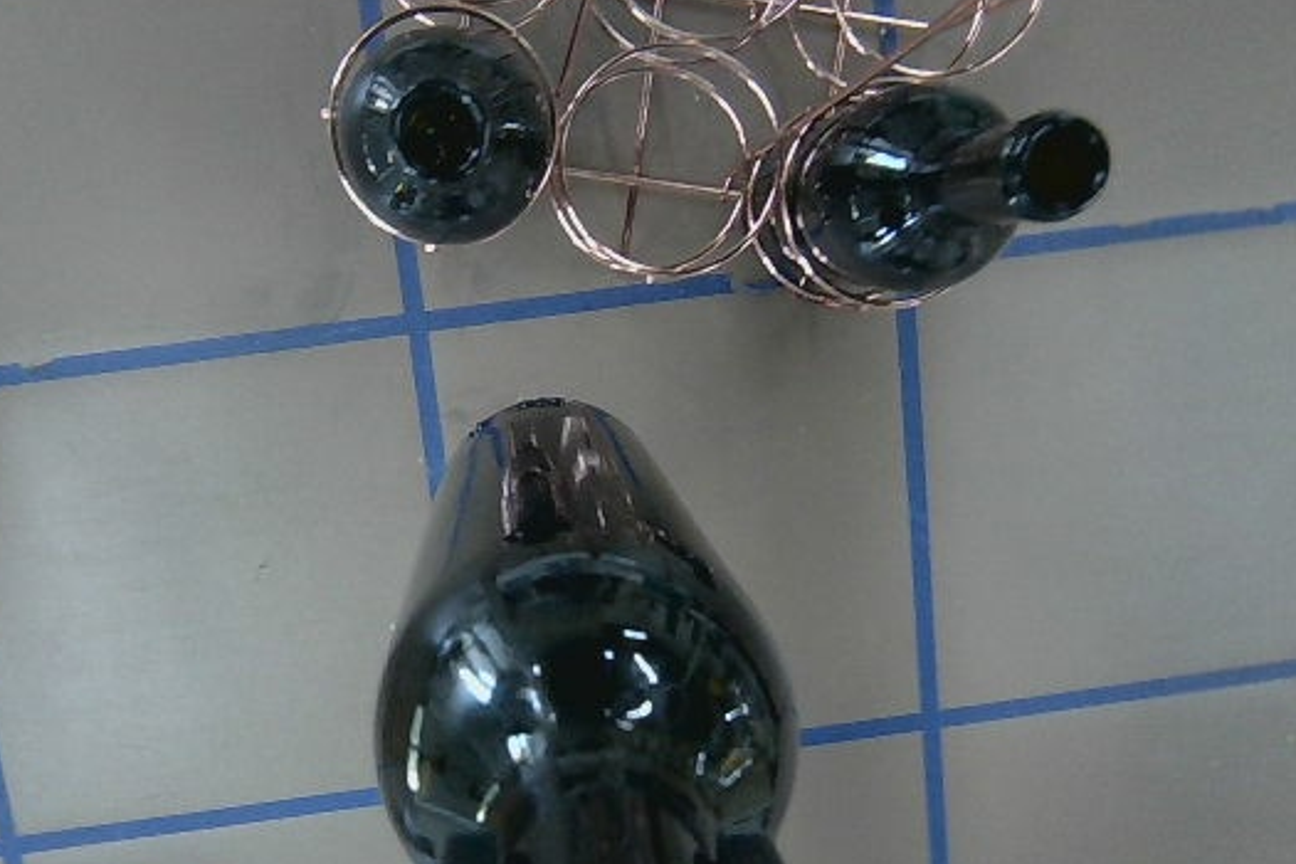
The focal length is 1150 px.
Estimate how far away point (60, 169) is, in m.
0.533
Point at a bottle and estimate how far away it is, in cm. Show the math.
Pixel: (914, 183)
Endpoints: (873, 92), (977, 271)
Apparent span = √((977 − 873)² + (271 − 92)²) = 207 px
True span ≈ 7.1 cm
Depth = focal length × true span ÷ apparent span = 1150 × 7.1 ÷ 207 = 39.4 cm
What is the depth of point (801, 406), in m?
0.567
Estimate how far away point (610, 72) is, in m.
0.532
